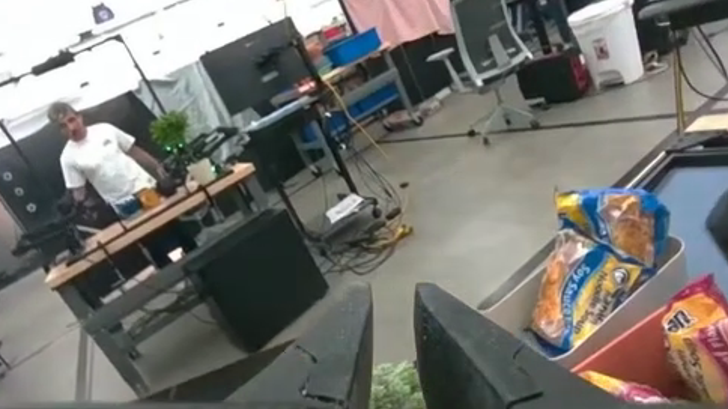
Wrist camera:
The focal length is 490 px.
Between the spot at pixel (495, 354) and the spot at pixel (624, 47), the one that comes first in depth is the spot at pixel (495, 354).
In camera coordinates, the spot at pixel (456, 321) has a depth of 0.08 m.
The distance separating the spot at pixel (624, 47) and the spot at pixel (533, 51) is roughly 0.73 m.
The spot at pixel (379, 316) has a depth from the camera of 2.37 m.
